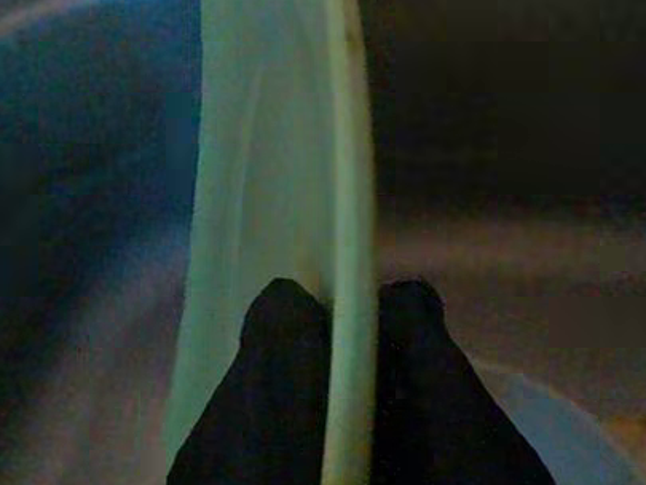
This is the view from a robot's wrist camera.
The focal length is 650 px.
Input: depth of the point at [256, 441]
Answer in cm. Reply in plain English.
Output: In camera coordinates, the point at [256, 441] has a depth of 6.1 cm.
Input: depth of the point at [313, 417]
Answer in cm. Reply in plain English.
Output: In camera coordinates, the point at [313, 417] has a depth of 6.5 cm.
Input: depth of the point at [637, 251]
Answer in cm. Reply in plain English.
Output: In camera coordinates, the point at [637, 251] has a depth of 34.0 cm.
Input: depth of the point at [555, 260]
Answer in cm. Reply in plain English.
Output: In camera coordinates, the point at [555, 260] has a depth of 34.9 cm.
